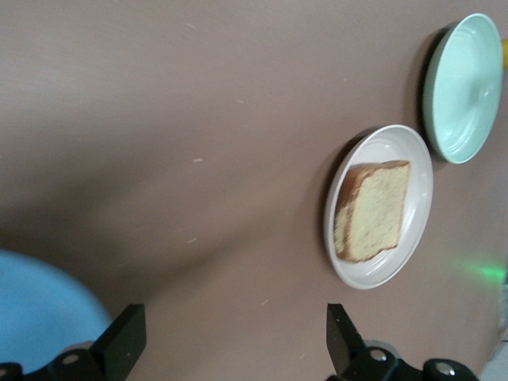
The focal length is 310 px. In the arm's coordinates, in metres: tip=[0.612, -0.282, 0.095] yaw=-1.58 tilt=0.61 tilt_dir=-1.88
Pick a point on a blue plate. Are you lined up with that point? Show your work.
Blue plate: at (40, 310)
Going straight down, the gripper lands at: (172, 244)
Offset right in the picture ≈ -0.092 m
Offset up in the picture ≈ -0.016 m
Picture right, in the arm's axes = (cos(yaw), sin(yaw)) = (cos(-1.58), sin(-1.58)) = (-0.009, -1.000)
Picture up, in the arm's axes = (-sin(yaw), cos(yaw)) = (1.000, -0.009)
Move = offset right · picture right + offset up · picture up = -0.092 · (-0.009, -1.000) + (-0.016) · (1.000, -0.009) = (-0.015, 0.092) m
Goal = tip + move = (0.612, -0.282) + (-0.015, 0.092) = (0.597, -0.190) m
Distance to move = √((-0.015)² + 0.092²) = 0.093 m
Lined up (within 0.02 m)? 0.093 ≥ 0.02, so no
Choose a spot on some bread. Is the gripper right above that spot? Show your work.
Bread: at (374, 209)
Going straight down, the gripper lands at: (172, 244)
Offset right in the picture ≈ 0.219 m
Offset up in the picture ≈ -0.005 m, ignoring height (the point only appears above the landing spot because of the viewpoint)
Picture right, in the arm's axes = (cos(yaw), sin(yaw)) = (cos(-1.58), sin(-1.58)) = (-0.009, -1.000)
Picture up, in the arm's axes = (-sin(yaw), cos(yaw)) = (1.000, -0.009)
Move = offset right · picture right + offset up · picture up = 0.219 · (-0.009, -1.000) + (-0.005) · (1.000, -0.009) = (-0.007, -0.219) m
Goal = tip + move = (0.612, -0.282) + (-0.007, -0.219) = (0.605, -0.501) m
Distance to move = √((-0.007)² + (-0.219)²) = 0.219 m
Lined up (within 0.02 m)? 0.219 ≥ 0.02, so no
